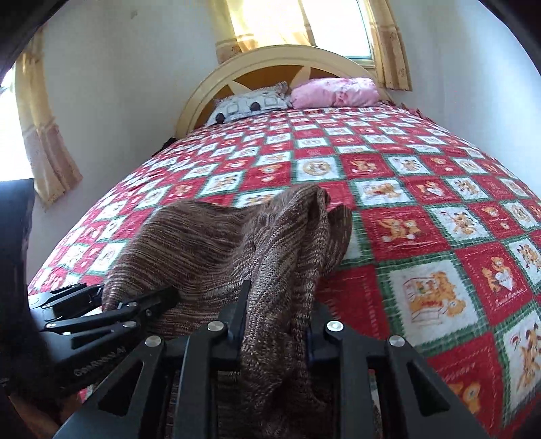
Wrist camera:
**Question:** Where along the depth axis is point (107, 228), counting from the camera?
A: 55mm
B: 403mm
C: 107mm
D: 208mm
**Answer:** B

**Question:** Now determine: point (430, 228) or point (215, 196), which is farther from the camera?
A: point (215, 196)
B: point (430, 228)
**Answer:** A

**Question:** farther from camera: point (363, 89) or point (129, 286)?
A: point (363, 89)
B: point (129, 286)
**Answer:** A

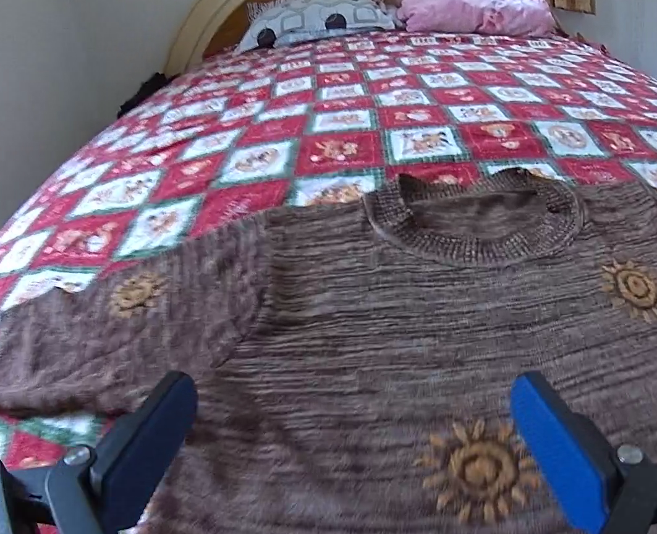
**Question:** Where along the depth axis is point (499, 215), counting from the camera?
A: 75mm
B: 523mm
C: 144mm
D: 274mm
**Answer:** D

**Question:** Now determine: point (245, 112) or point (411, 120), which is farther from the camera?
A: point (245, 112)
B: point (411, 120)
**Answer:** A

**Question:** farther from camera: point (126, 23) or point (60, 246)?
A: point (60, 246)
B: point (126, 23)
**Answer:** B

